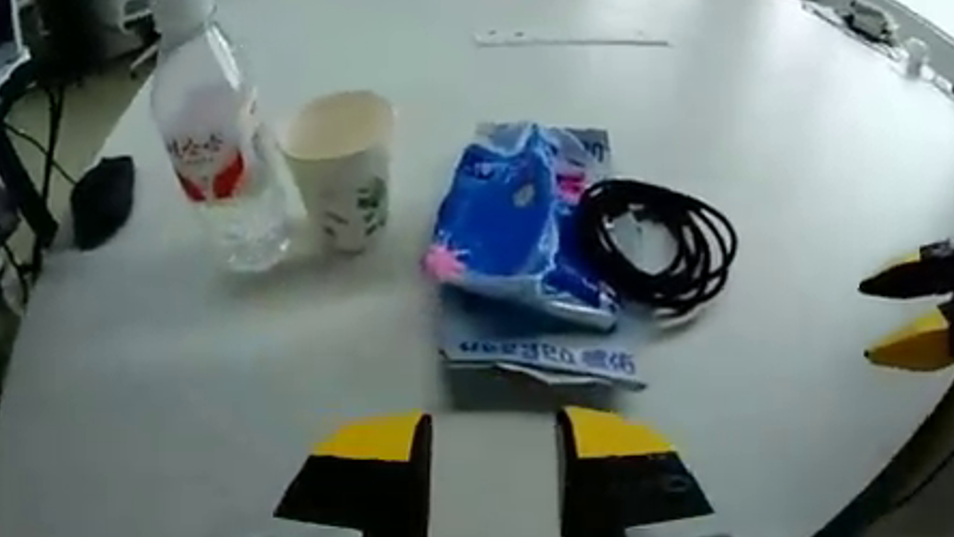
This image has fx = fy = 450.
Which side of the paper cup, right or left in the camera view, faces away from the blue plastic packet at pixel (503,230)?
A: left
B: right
A

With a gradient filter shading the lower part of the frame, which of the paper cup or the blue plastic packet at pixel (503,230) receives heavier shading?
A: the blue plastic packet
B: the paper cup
A

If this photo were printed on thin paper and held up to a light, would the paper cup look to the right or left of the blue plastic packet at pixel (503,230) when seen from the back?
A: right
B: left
A

